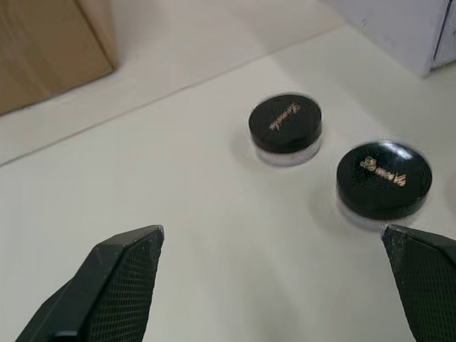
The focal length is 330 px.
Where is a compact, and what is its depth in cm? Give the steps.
Pixel: (286, 122)
Edges: (285, 93), (285, 166)
Size in pixels = 166 - 93 = 73 px
Actual size ≈ 5.5 cm
Depth = focal length * actual size / size in pixels = 330 * 5.5 / 73 = 24.9 cm
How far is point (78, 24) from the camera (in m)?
0.316
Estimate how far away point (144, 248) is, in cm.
8.5
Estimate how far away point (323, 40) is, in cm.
31.9
